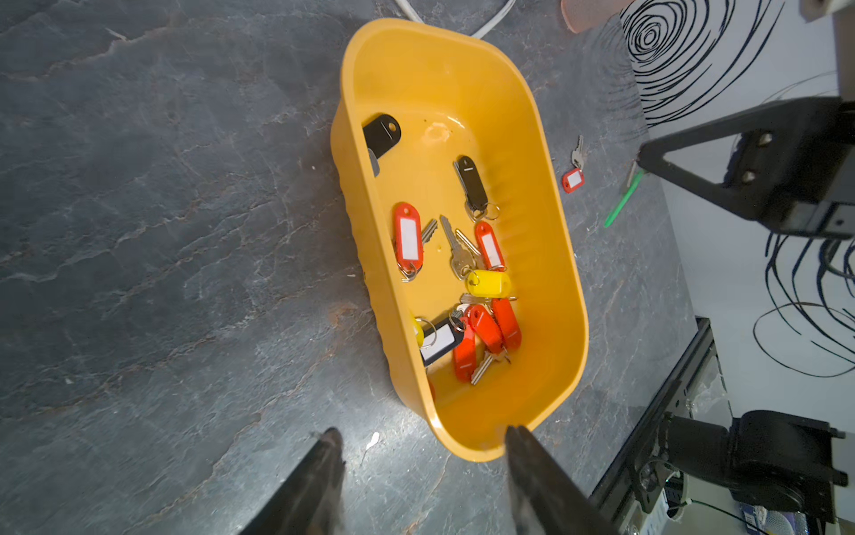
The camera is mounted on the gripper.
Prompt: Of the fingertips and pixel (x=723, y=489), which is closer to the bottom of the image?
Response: pixel (x=723, y=489)

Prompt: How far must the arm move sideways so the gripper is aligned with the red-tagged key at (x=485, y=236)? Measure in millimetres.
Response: right 56 mm

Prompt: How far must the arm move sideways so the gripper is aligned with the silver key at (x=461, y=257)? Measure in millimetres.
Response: right 32 mm

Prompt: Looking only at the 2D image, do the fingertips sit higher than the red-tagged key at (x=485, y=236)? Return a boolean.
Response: false

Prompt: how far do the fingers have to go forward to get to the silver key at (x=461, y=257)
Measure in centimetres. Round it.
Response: 17 cm

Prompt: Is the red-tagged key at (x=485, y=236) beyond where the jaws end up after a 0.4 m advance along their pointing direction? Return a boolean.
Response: false

